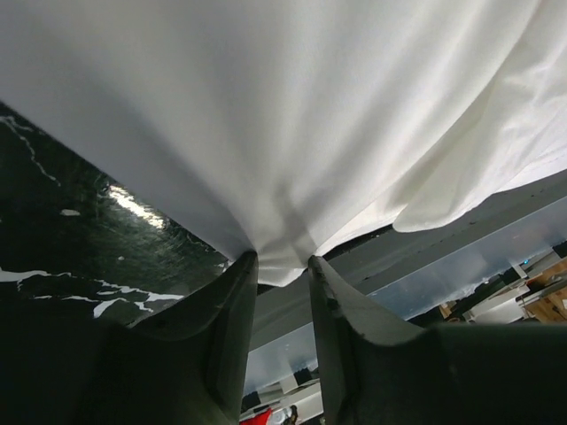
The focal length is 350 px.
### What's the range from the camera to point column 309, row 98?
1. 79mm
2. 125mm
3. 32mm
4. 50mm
1. 79mm

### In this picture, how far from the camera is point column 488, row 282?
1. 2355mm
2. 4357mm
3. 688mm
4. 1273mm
3. 688mm

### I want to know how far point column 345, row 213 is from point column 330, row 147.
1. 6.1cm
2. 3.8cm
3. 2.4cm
2. 3.8cm

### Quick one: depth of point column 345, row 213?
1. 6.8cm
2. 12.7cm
2. 12.7cm

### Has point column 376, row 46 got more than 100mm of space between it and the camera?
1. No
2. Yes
1. No

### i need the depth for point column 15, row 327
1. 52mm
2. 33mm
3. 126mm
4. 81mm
2. 33mm

